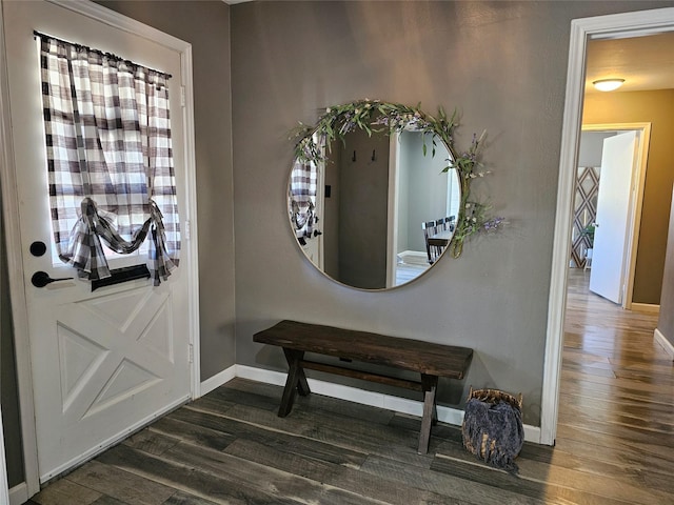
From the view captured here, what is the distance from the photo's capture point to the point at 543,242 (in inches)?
93.5

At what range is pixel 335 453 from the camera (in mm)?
2355

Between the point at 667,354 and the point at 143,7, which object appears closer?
the point at 143,7

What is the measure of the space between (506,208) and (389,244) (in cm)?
68

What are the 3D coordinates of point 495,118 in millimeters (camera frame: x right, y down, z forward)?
(821, -695, 2393)

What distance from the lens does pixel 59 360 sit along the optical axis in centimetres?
211

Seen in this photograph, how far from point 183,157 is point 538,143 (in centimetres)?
195

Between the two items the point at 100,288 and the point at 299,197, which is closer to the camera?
the point at 100,288

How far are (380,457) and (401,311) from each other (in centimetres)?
81

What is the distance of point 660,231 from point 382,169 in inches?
163

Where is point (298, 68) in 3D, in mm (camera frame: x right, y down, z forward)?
(-235, -1125, 2828)

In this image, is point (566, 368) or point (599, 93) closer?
point (566, 368)

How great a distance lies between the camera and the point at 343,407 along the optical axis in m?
2.86

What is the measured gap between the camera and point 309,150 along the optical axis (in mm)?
2842

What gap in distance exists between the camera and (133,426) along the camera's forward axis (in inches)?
99.9

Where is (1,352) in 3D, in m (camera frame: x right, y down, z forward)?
(-1.36, 0.41, 1.87)

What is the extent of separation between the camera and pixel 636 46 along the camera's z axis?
11.4 ft

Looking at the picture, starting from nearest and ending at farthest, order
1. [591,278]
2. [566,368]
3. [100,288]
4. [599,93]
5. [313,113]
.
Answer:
1. [100,288]
2. [313,113]
3. [566,368]
4. [599,93]
5. [591,278]

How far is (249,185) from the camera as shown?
10.1ft

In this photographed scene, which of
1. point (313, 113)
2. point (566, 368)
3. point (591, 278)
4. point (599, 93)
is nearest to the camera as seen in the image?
point (313, 113)

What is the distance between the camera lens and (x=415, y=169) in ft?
8.48

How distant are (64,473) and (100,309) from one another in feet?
2.51

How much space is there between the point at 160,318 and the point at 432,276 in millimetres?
1580
